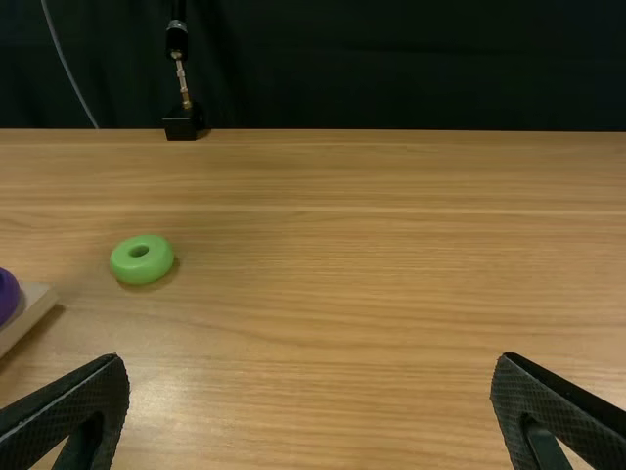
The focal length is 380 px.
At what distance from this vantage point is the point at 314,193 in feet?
1.46

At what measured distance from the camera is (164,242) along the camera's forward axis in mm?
344

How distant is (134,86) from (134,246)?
0.49 meters

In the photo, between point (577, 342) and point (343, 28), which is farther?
point (343, 28)

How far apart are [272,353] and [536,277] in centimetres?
23.5

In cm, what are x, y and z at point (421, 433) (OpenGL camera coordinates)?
(6.8, -11.7, -22.3)

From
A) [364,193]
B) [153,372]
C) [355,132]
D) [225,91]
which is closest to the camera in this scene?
[153,372]

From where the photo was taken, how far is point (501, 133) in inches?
22.69

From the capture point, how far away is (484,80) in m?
0.62

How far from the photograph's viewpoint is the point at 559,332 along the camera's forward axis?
0.915 feet

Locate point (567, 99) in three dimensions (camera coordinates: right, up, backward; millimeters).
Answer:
(432, 228, -622)

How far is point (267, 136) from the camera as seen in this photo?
582 millimetres

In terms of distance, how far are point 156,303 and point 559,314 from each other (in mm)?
321

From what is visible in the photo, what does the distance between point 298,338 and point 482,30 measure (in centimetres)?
57.1

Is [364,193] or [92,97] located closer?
[364,193]

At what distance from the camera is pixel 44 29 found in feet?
2.12

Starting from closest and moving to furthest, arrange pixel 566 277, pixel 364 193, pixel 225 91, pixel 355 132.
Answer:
pixel 566 277, pixel 364 193, pixel 355 132, pixel 225 91

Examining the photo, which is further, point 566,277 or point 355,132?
point 355,132

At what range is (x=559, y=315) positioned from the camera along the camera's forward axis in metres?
0.29

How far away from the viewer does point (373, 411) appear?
23.5 centimetres

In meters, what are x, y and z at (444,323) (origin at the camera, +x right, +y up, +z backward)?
(0.105, -0.066, -0.289)

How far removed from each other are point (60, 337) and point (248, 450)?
0.17m

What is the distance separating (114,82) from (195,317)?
1.966ft
